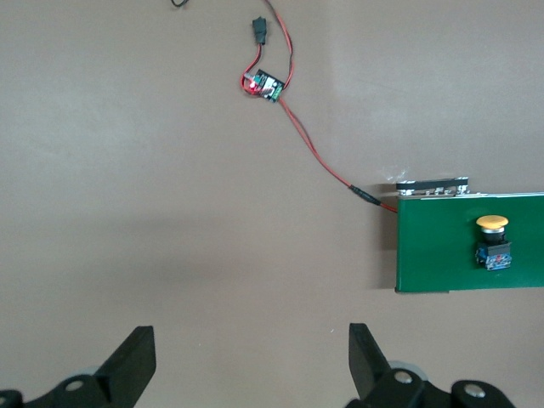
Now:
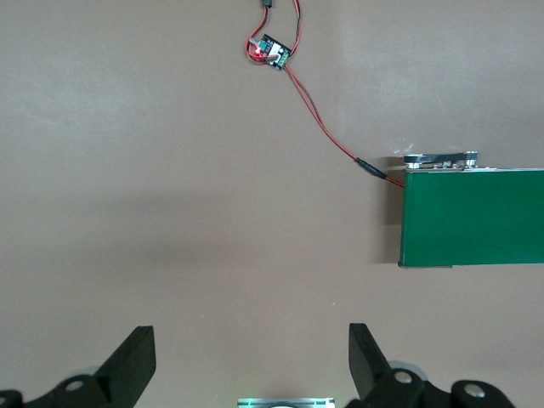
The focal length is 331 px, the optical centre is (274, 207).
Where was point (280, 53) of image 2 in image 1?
[273, 86]
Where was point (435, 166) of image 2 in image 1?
[428, 192]
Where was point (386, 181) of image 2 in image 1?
[380, 207]
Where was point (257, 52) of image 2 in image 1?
[252, 86]
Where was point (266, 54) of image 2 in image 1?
[260, 88]
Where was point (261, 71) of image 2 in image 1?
[256, 104]
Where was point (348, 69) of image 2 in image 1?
[340, 100]
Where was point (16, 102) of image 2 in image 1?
[20, 136]
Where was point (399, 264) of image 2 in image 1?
[396, 290]
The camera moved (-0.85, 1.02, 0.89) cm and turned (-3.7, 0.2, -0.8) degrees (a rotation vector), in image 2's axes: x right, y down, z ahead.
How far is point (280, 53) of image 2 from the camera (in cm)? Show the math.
Same point in image 1: (273, 86)
Lens distortion: small
With the camera's turn undone = (273, 86) rotated by (3.7, -0.2, 0.8) degrees = (274, 61)
Disparity in y = 61 - 53 = 8 px, too small to triangulate
Depth: about 50.7 cm
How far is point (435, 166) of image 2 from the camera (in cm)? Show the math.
Same point in image 1: (428, 192)
Lens distortion: small
With the camera's turn undone = (428, 192) rotated by (3.7, -0.2, 0.8) degrees = (428, 173)
Disparity in x = 428 - 435 = -7 px, too small to triangulate
Depth: about 49.7 cm
